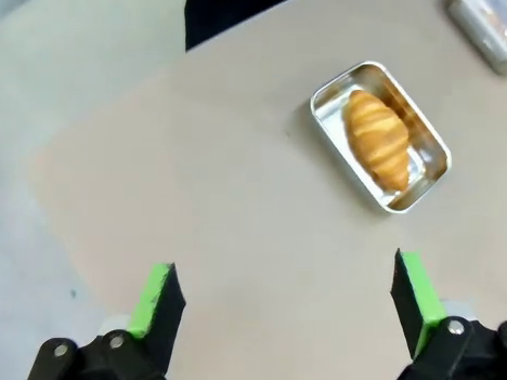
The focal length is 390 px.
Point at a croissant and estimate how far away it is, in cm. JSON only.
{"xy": [378, 135], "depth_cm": 49.2}
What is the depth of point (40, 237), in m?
1.228
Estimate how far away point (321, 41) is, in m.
0.562
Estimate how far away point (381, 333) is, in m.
0.465
